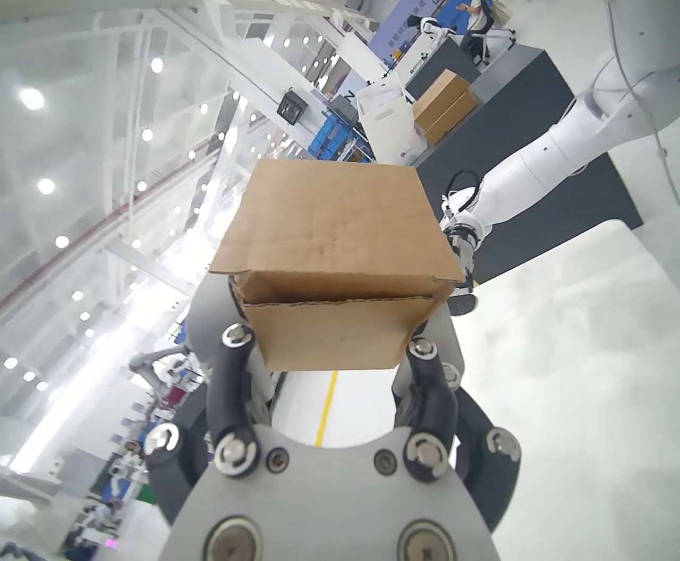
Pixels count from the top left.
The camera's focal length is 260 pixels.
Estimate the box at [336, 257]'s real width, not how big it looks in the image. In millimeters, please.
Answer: 82 mm
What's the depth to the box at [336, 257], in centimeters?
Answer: 8.7 cm
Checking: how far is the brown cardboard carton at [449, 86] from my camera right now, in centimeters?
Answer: 90.8 cm
